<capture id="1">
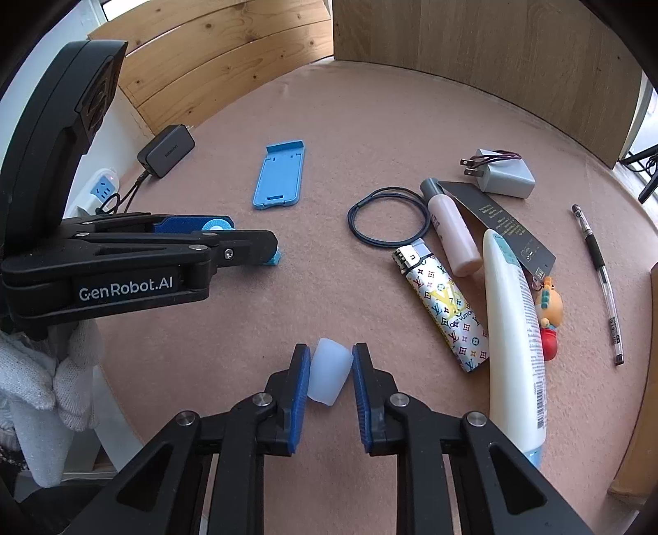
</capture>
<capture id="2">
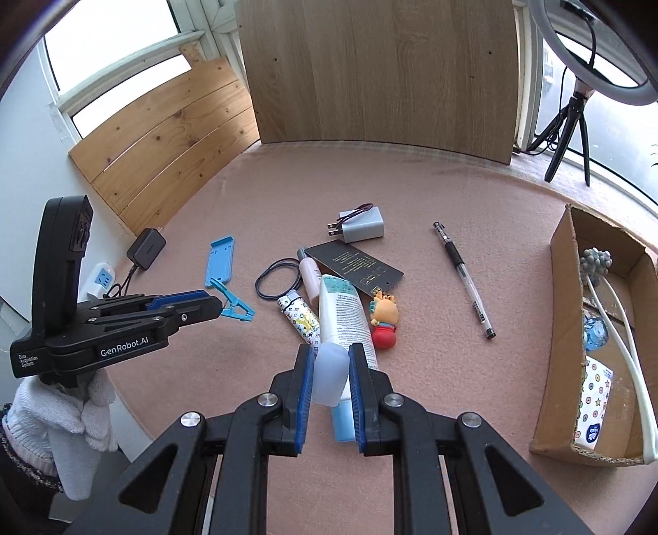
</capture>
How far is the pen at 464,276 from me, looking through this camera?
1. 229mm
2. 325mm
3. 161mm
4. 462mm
1. 229mm
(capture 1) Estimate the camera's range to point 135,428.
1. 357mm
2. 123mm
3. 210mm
2. 123mm
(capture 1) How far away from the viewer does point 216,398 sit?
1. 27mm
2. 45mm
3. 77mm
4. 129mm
4. 129mm
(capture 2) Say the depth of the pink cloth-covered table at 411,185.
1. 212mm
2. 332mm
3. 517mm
2. 332mm
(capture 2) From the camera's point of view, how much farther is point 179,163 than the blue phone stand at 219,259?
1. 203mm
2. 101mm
2. 101mm
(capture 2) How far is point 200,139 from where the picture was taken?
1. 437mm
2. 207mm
1. 437mm
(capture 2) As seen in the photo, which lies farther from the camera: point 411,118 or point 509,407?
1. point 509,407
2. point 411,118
2. point 411,118
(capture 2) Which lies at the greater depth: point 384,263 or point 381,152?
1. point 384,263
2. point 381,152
2. point 381,152
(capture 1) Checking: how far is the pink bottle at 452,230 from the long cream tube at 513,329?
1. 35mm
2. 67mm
2. 67mm
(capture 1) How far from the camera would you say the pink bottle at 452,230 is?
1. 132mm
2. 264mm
1. 132mm
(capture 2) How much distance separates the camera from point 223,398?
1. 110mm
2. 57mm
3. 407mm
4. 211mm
4. 211mm
